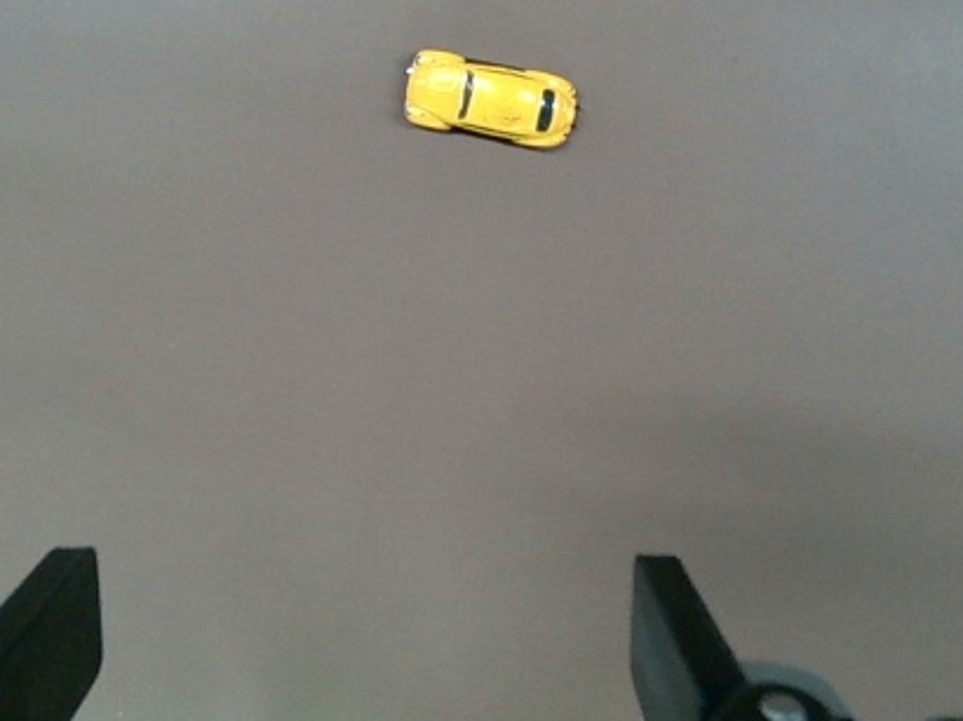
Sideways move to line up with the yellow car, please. Right 6.3 centimetres.
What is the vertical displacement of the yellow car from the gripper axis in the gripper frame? Up 9.8 centimetres.
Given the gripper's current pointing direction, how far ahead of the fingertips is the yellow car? About 40.3 centimetres.
